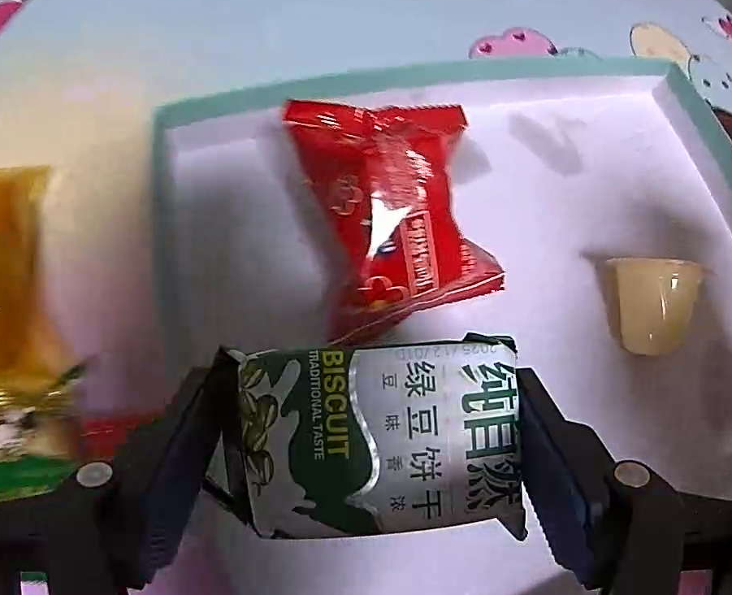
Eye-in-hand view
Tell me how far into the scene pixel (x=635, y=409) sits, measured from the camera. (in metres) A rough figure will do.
0.19 m.

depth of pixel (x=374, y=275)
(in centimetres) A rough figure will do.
15 cm.

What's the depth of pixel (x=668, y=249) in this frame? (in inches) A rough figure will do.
9 in.

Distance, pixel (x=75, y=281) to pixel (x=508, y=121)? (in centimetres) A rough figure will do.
21 cm.

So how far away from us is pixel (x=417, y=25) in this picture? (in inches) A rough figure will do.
10 in.

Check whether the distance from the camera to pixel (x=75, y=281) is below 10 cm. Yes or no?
No.

